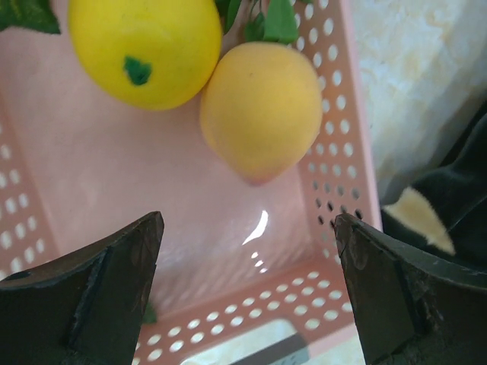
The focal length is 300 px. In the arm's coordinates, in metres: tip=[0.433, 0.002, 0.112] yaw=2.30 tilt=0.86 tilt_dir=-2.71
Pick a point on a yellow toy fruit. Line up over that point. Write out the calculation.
Yellow toy fruit: pixel (149, 51)
Where the gripper would land: (213, 201)
Error right in the image ≈ -0.046 m
Error up in the image ≈ 0.083 m
Image right, in the arm's axes = (cos(yaw), sin(yaw)) = (cos(2.30), sin(2.30)) = (-0.666, 0.746)
Image up, in the arm's axes = (-sin(yaw), cos(yaw)) = (-0.746, -0.666)
Move = error right * image right + error up * image up = -0.046 * (-0.666, 0.746) + 0.083 * (-0.746, -0.666) = (-0.031, -0.090) m
Goal = tip + move = (0.433, 0.002) + (-0.031, -0.090) = (0.402, -0.088) m
Distance to move = sqrt((-0.031)^2 + (-0.090)^2) = 0.095 m
Lined up before the move (within 0.02 m)? 0.095 >= 0.02, so no
